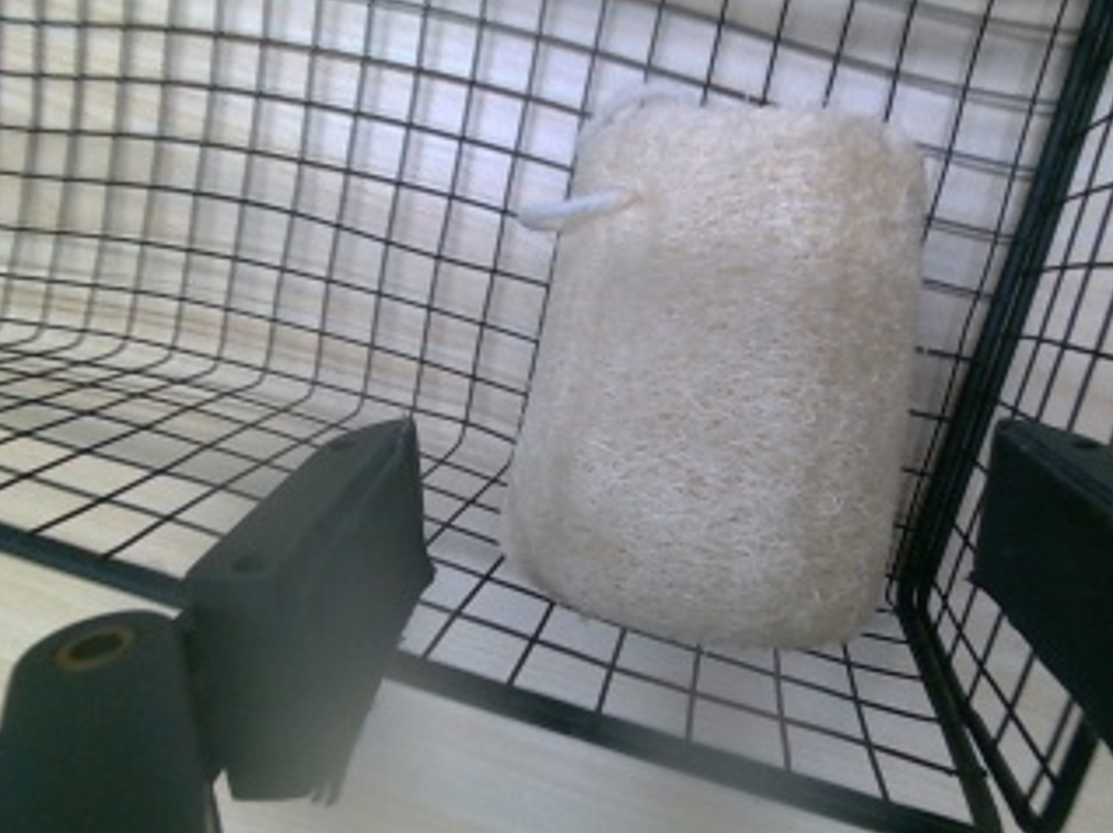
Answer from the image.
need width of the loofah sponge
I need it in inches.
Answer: 2.3
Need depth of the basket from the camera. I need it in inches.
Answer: 7.4
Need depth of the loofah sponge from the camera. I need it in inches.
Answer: 4.2
